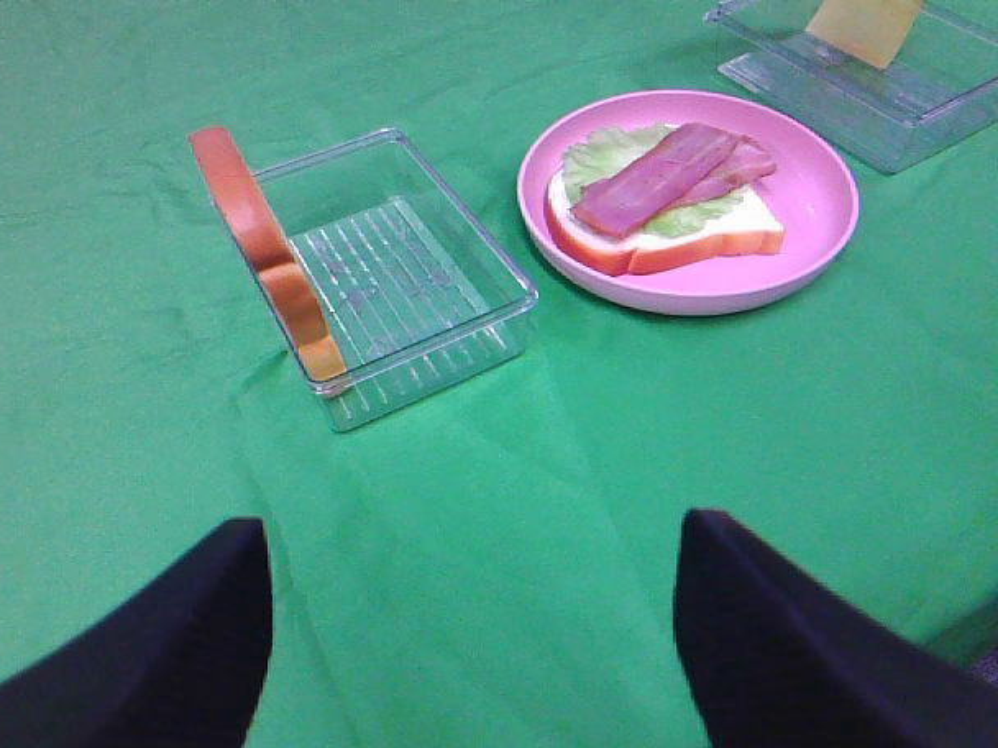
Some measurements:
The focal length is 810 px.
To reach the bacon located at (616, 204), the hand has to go right.
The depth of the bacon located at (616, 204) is 0.502 meters.
